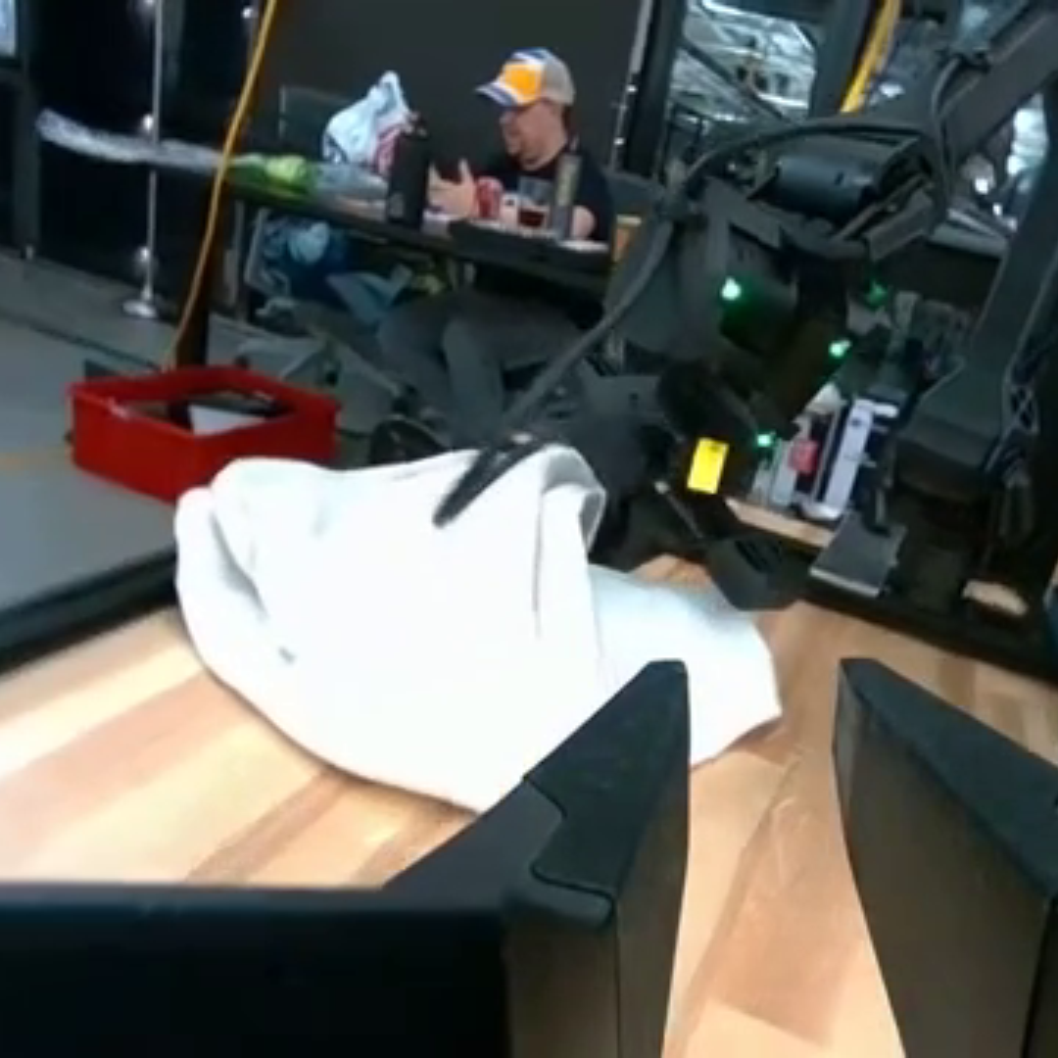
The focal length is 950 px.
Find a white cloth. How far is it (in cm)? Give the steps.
Location: (427, 645)
Opposite edges: (194, 641), (746, 620)
Size in pixels = √((746 − 194)² + (641 − 620)²) = 552 px
Actual size ≈ 27.8 cm
Distance = focal length × actual size ÷ size in pixels = 950 × 27.8 ÷ 552 = 47.8 cm
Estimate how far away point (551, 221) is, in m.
2.550
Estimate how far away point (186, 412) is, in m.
2.632
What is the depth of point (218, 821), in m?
0.354
